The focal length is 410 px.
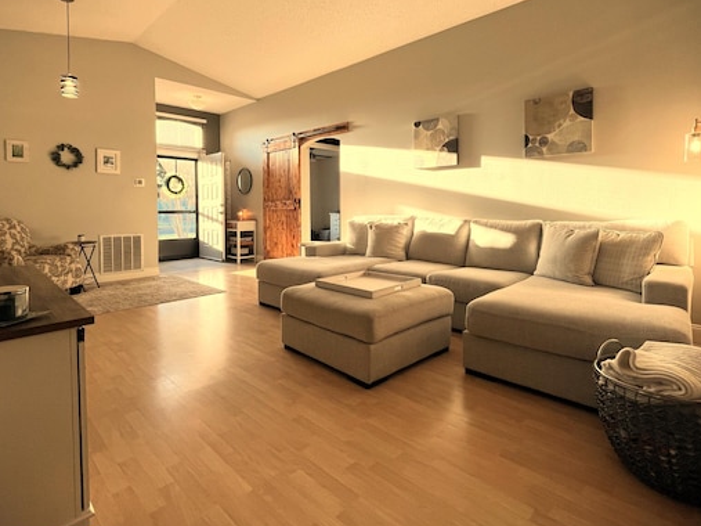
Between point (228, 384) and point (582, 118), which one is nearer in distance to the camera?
point (228, 384)

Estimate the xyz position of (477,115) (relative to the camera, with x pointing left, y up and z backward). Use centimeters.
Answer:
(-130, 152, -421)

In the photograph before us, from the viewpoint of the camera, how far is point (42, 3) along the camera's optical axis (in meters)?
4.17

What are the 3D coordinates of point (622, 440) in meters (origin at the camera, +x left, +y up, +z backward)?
(-1.03, -0.67, -1.61)

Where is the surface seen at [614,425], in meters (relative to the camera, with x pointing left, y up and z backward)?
(-1.00, -0.61, -1.61)

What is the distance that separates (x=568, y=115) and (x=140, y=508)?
3.98 metres

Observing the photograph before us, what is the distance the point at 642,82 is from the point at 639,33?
38 cm

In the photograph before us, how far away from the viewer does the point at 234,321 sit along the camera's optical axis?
3.73m

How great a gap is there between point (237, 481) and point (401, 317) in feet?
4.19

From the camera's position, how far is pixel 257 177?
23.9 ft

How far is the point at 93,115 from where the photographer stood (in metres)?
5.39

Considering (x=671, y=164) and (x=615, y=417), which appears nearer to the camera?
(x=615, y=417)

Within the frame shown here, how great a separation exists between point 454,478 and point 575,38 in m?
3.68

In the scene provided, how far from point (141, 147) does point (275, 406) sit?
5.12 m

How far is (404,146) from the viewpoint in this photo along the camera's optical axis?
491cm

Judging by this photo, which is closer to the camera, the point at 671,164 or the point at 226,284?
the point at 671,164

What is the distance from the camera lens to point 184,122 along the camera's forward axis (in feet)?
25.5

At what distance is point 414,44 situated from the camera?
4699 millimetres

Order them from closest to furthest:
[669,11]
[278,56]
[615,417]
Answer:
1. [615,417]
2. [669,11]
3. [278,56]

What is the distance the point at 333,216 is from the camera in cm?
967

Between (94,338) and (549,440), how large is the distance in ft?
10.6

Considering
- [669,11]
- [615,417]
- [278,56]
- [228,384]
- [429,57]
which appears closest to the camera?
[615,417]

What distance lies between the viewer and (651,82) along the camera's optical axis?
3179 millimetres
